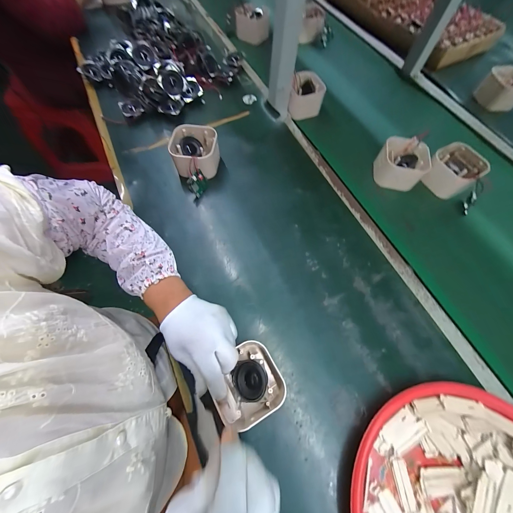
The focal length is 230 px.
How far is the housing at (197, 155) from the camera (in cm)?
48.2
